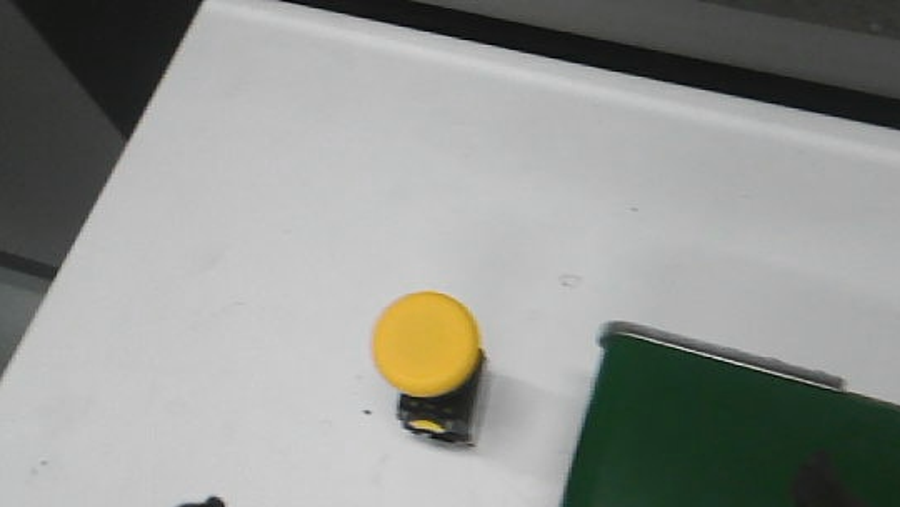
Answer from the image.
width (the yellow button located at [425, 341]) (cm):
3.6
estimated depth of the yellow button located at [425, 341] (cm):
27.9
